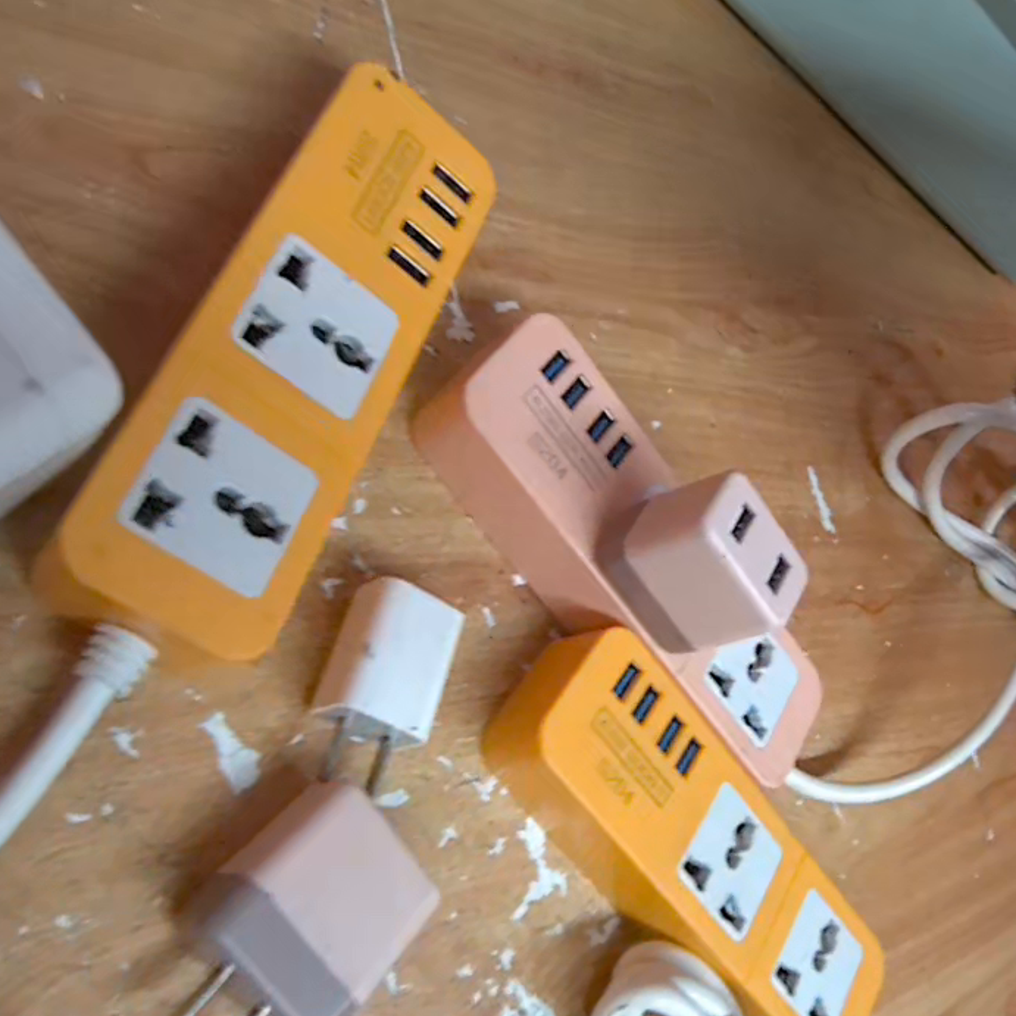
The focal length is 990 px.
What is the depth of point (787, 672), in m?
0.34
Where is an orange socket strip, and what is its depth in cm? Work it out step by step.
Pixel: (606, 752)
Endpoints: (632, 916), (766, 801)
Apparent size = sqrt((766 - 632)^2 + (916 - 801)^2) = 177 px
Actual size: about 5.5 cm
Distance = focal length * actual size / apparent size = 990 * 5.5 / 177 = 30.8 cm
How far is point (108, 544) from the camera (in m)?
0.21
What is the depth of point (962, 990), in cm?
42.1
